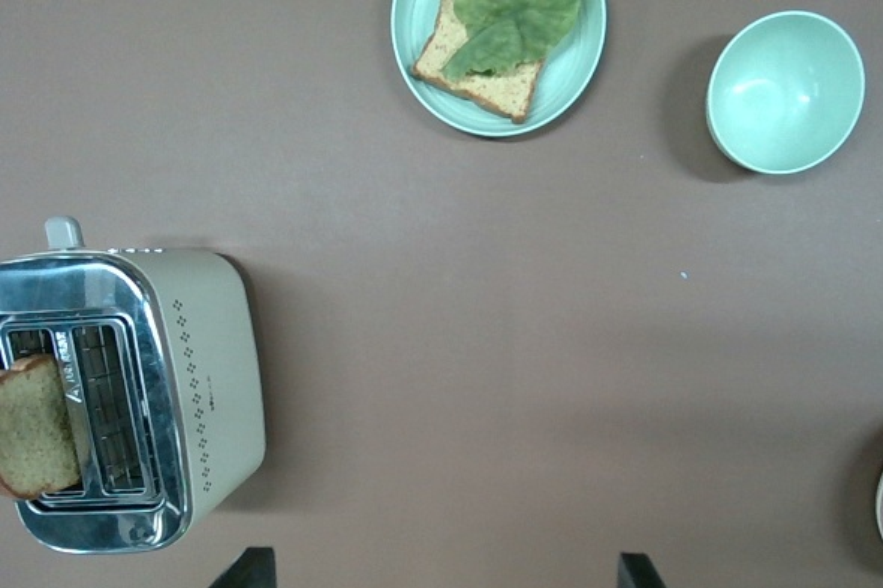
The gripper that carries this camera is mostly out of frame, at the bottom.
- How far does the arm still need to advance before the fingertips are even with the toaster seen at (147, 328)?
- ~28.4 centimeters
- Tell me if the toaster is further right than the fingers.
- no
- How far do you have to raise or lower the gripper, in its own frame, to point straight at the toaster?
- up by 6.6 centimeters
